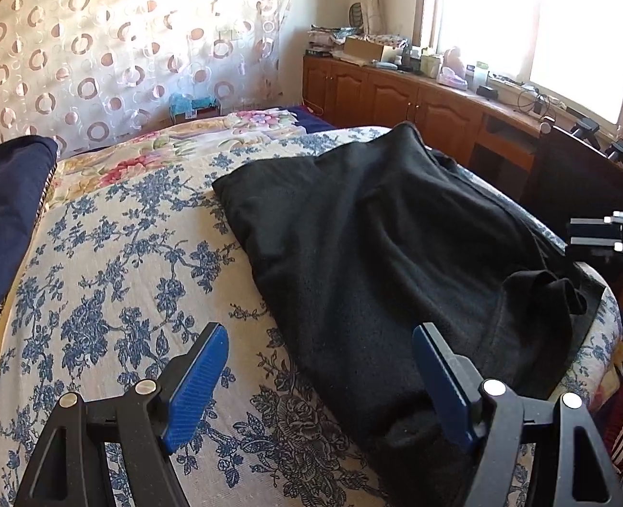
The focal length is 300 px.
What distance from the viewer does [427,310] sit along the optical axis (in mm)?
157

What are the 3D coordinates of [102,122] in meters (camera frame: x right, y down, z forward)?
(-1.327, -0.820, 1.393)

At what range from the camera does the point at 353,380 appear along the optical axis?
0.436ft

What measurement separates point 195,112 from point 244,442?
1.86 metres

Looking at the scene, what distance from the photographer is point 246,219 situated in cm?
22.7

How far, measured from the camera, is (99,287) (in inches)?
7.34

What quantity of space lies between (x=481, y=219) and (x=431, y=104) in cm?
128.9

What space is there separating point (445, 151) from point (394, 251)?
129.8 centimetres

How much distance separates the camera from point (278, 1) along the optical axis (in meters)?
1.43

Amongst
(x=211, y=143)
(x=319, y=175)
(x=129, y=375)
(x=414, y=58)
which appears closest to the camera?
(x=129, y=375)

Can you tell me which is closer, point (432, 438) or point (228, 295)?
point (432, 438)

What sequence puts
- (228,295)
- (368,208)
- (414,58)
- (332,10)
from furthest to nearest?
(332,10), (414,58), (368,208), (228,295)

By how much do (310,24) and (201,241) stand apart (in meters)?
2.15

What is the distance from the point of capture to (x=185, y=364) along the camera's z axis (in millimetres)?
82

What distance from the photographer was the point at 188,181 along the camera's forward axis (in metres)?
0.30

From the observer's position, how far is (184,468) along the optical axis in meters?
0.11

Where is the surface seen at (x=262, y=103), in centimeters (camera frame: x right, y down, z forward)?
(-35.4, -105.9, 189.1)

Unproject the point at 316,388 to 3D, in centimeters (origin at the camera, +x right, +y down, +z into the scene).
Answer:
(0.2, 6.9, 14.0)

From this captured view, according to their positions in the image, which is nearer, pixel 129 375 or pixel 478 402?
pixel 478 402

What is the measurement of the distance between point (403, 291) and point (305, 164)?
0.18 m

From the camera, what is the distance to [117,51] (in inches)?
45.85

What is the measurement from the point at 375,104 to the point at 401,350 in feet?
5.39

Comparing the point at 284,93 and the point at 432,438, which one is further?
the point at 284,93
